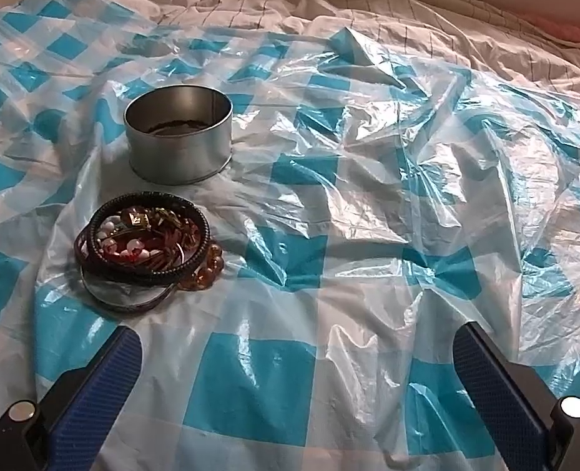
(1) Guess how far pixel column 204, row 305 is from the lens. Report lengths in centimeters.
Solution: 21.8
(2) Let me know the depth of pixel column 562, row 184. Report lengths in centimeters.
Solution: 32.9
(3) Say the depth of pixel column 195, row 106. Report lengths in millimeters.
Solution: 359
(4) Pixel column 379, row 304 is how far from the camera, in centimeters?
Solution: 21.9
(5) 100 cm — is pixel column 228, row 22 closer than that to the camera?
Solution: yes
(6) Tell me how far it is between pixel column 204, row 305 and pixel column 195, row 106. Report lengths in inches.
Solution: 8.8
